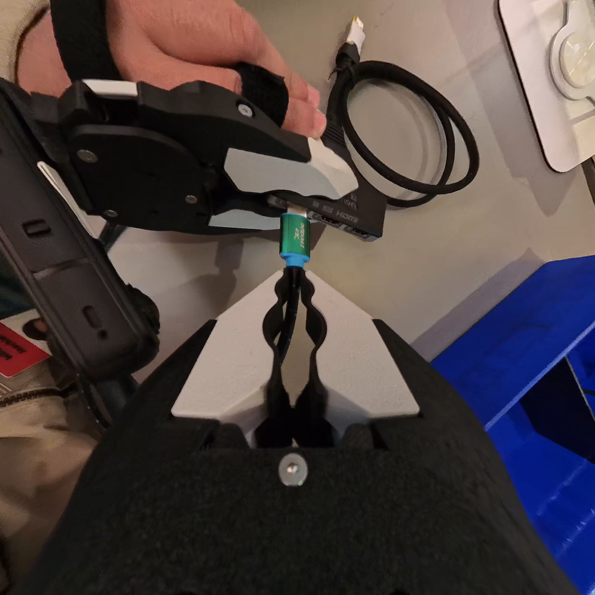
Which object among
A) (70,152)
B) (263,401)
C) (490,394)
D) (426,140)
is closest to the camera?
(263,401)

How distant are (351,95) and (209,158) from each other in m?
0.218

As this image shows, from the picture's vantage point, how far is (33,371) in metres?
0.223

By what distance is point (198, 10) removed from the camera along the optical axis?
0.316 feet

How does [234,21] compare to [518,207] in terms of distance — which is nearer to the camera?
[234,21]

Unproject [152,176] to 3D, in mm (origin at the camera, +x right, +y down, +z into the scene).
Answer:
(-64, -53, 110)

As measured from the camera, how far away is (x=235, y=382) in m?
0.071

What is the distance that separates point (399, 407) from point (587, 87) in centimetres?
50.8

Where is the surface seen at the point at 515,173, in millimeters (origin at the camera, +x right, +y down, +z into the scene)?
(266, -151, 304)

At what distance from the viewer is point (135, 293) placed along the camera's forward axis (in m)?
0.104

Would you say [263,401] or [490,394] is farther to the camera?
[490,394]

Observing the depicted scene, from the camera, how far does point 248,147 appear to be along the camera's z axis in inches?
4.24

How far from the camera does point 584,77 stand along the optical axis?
30.5cm

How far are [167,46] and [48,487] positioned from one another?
1.069 ft

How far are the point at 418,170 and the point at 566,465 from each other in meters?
0.384

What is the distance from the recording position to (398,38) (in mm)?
257

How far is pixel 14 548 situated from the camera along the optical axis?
19.7 cm

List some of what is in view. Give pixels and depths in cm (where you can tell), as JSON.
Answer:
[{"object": "black braided cable", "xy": [286, 322]}, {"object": "green HDMI plug", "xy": [294, 236], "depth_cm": 14.6}, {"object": "grey table", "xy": [418, 273], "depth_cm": 28.1}, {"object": "switch", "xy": [354, 209], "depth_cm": 16.9}, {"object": "blue bin", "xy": [515, 354], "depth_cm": 22.5}]
